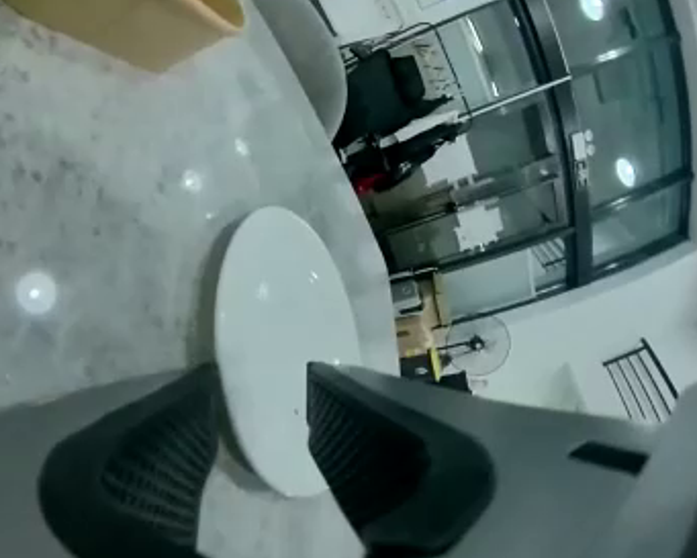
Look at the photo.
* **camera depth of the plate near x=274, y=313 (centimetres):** 15
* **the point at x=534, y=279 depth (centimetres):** 383
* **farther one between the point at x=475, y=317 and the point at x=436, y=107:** point at x=475, y=317
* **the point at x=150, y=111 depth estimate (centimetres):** 9
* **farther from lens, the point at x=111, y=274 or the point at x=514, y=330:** point at x=514, y=330
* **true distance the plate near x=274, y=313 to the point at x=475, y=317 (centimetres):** 427
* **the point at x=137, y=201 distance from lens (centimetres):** 8
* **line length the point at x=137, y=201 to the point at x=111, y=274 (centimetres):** 3
